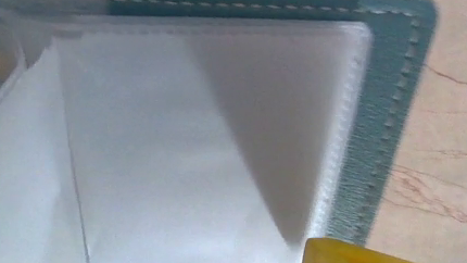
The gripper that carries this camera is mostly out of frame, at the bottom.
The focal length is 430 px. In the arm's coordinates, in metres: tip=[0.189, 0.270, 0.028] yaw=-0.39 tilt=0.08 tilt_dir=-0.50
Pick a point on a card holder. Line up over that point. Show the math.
Card holder: at (134, 191)
Where the gripper would land: (181, 226)
Offset right in the image ≈ -0.011 m
Offset up in the image ≈ 0.011 m
Image right, in the arm's axes = (cos(yaw), sin(yaw)) = (cos(-0.39), sin(-0.39)) = (0.925, -0.380)
Image up, in the arm's axes = (-sin(yaw), cos(yaw)) = (0.380, 0.925)
Move = offset right * image right + offset up * image up = -0.011 * (0.925, -0.380) + 0.011 * (0.380, 0.925) = (-0.006, 0.014) m
Target = tip + move = (0.189, 0.270) + (-0.006, 0.014) = (0.183, 0.284) m
Distance to move = sqrt((-0.006)^2 + 0.014^2) = 0.015 m
Lined up already (within 0.02 m)? 0.015 < 0.02, so yes
